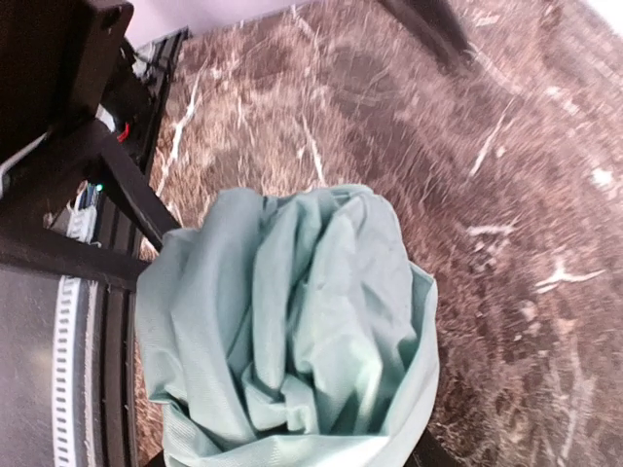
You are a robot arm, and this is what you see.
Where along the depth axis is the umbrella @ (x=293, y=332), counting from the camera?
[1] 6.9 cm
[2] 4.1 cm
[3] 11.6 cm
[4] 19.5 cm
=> 1
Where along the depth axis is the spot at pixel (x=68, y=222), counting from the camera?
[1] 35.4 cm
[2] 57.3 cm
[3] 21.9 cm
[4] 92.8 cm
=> 1
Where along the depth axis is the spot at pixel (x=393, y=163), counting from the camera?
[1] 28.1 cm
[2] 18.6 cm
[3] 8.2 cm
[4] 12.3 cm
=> 1
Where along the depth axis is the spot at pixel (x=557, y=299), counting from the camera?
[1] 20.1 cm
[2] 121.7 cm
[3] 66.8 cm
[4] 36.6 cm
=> 1
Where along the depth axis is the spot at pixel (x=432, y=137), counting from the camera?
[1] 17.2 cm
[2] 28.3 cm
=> 2
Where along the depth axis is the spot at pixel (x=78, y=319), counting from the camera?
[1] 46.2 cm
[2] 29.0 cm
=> 2
